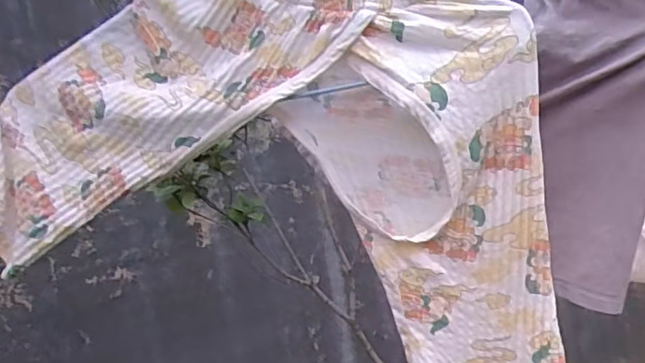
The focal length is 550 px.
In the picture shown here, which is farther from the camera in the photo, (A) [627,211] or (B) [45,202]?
(B) [45,202]

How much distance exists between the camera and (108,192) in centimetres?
46.2

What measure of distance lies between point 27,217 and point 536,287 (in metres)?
0.42

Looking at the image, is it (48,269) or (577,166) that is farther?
(48,269)

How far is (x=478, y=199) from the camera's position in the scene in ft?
1.33

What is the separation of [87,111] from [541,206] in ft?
1.21

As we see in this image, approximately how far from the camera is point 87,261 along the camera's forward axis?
8.062 ft

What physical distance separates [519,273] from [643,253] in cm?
21.0

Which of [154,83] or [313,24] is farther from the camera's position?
[154,83]

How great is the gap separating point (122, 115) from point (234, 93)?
0.315 ft

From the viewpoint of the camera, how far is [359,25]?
390 mm

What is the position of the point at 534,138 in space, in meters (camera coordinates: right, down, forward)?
(0.149, -0.030, 0.376)

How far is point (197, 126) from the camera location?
0.43m

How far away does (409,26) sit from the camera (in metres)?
0.38

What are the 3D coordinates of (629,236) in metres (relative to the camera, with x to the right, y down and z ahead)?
(0.218, 0.039, 0.379)

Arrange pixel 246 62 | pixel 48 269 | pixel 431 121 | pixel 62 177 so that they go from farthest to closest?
pixel 48 269 > pixel 62 177 > pixel 246 62 > pixel 431 121

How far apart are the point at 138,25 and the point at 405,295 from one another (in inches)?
12.19

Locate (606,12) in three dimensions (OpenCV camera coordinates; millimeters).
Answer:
(201, -120, 380)

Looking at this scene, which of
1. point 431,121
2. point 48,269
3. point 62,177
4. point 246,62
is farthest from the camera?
point 48,269

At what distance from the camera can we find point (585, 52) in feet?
1.25

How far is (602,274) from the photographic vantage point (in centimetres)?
38.9

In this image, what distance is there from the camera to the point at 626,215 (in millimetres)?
378
